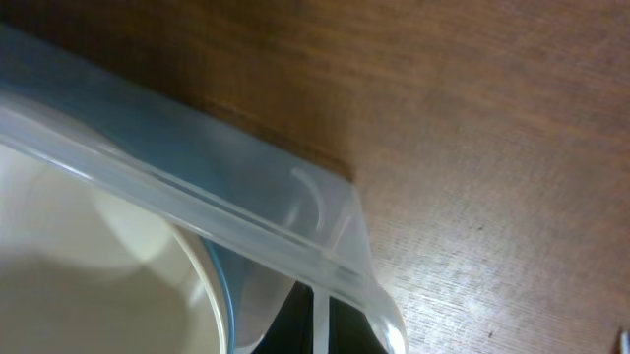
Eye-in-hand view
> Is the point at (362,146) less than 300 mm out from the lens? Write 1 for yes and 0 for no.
1
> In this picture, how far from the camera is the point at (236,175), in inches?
Looks like 7 in.
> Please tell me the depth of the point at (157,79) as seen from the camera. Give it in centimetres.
Roughly 16 cm.
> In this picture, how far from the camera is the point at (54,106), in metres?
Maybe 0.17 m.
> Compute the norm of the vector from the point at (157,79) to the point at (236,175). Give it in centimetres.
roughly 6 cm
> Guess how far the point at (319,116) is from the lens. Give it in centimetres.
It's about 16 cm away.
